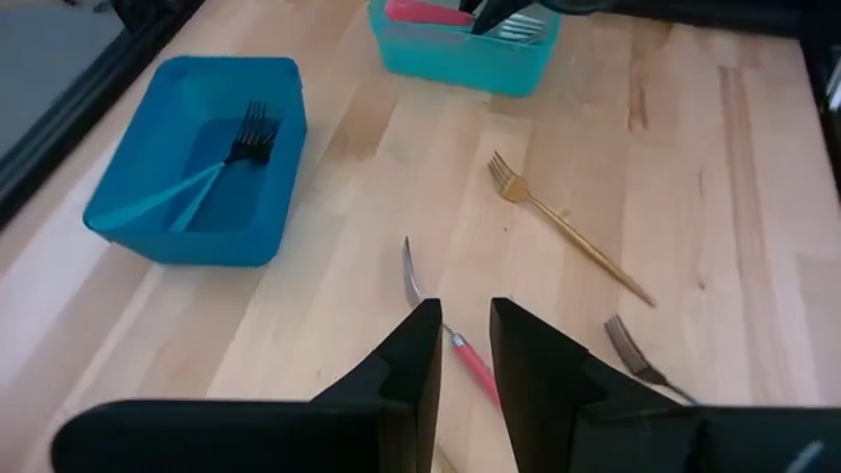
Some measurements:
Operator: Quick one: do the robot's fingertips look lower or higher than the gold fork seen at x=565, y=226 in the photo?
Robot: lower
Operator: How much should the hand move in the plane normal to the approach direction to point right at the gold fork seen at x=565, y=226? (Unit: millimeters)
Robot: 110 millimeters to the right, 58 millimeters down
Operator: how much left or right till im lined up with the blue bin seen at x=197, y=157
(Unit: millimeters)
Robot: 230 millimeters to the left
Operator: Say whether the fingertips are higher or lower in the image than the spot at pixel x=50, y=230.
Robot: lower
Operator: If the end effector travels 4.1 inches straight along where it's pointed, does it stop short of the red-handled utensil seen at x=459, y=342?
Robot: yes
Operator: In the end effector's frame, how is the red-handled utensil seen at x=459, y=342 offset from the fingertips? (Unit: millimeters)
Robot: 14 millimeters to the right, 118 millimeters down, 167 millimeters forward
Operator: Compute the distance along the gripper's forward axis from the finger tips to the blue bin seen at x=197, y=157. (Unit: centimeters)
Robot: about 31.4 centimeters
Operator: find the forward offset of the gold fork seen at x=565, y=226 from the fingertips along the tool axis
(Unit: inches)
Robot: about 9.9 inches
